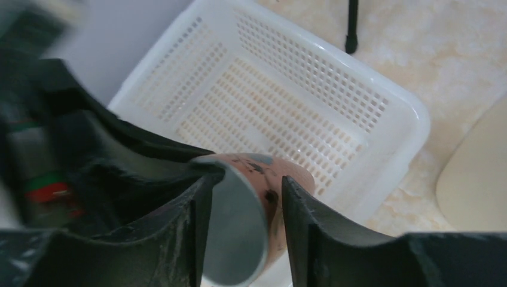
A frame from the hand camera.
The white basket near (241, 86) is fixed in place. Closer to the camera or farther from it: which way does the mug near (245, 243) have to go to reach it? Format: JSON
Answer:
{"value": "farther"}
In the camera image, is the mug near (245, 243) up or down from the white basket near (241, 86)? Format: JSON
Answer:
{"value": "down"}
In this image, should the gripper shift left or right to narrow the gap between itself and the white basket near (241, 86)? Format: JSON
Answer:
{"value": "left"}
